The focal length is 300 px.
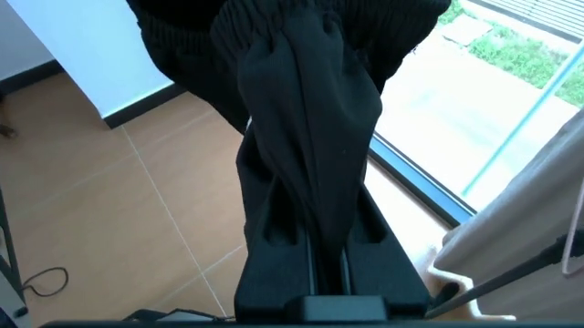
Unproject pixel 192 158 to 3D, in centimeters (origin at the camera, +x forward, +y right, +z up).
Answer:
(154.1, -50.7, 3.0)

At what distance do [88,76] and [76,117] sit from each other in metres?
0.377

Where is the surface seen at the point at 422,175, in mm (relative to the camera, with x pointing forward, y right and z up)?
(1352, 623, -54)

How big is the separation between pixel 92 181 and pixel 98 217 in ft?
0.738

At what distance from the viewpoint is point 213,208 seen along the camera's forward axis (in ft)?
4.503

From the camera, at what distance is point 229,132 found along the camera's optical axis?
162.7 centimetres

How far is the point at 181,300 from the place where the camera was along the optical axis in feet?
3.735

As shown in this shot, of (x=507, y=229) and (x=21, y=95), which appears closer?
(x=507, y=229)

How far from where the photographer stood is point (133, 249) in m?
1.263

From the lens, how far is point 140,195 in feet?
4.651

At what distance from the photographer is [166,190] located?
1.434 m

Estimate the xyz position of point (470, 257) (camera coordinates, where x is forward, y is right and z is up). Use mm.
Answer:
(981, 617, -318)

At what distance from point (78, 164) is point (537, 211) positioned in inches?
75.57

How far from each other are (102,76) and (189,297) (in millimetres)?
1242

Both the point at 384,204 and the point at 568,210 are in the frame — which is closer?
the point at 568,210

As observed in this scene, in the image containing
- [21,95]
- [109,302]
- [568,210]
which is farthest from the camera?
[21,95]

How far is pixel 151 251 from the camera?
125.2 cm

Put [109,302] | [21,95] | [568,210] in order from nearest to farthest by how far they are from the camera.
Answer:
[568,210] < [109,302] < [21,95]

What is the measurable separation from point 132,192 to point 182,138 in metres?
0.381

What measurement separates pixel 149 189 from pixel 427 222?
130.8 centimetres

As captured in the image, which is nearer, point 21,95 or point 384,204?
point 384,204

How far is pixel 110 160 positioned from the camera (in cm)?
154.9

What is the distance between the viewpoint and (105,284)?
1.176 meters
